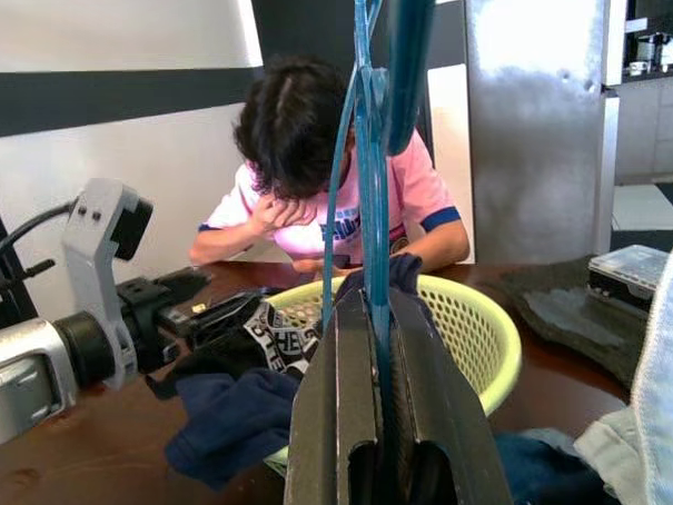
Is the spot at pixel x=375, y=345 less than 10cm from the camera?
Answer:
Yes
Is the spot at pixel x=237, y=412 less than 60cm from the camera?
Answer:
Yes
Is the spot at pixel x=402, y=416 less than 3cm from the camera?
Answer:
No
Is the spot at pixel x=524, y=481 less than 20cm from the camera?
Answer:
No
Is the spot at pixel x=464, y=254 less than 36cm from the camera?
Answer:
No
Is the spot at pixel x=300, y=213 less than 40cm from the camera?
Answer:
No
